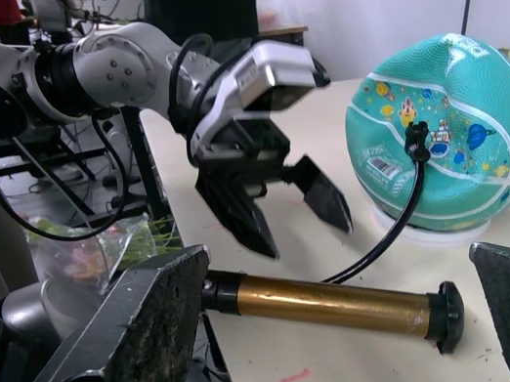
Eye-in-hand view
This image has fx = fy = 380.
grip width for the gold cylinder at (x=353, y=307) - 0.026m
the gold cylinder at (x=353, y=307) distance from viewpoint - 0.253m
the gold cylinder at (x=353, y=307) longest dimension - 0.128m
